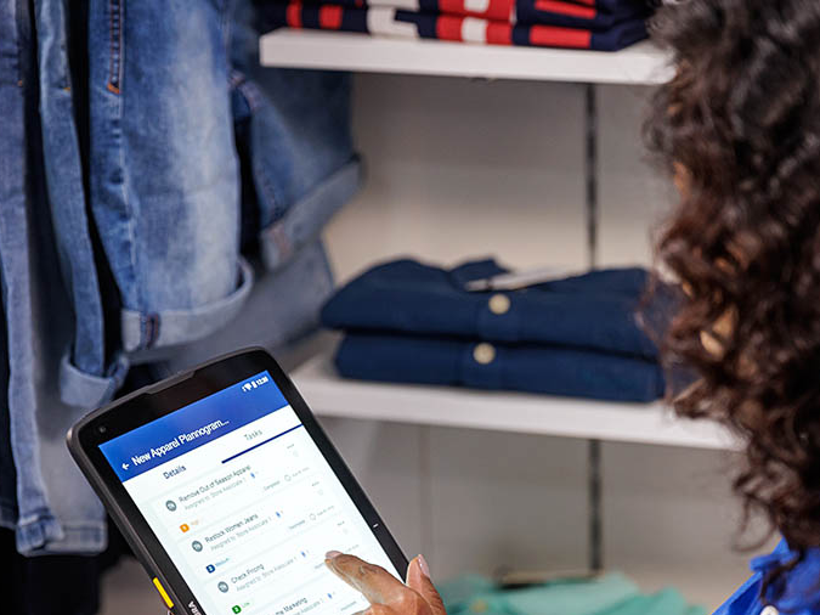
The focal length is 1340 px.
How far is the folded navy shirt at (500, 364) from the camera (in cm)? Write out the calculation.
Edges: (334, 354), (664, 381)
Actual span ≈ 30.8 cm
Span in the image = sqrt((664 - 334)^2 + (381 - 354)^2) = 331 px
Distance from the camera = focal length * actual span / span in the image = 1340 * 30.8 / 331 = 124.7 cm
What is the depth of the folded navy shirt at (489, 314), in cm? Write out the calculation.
Edges: (320, 314), (656, 345)
Actual span ≈ 31.6 cm
Span in the image = sqrt((656 - 320)^2 + (345 - 314)^2) = 337 px
Distance from the camera = focal length * actual span / span in the image = 1340 * 31.6 / 337 = 125.6 cm
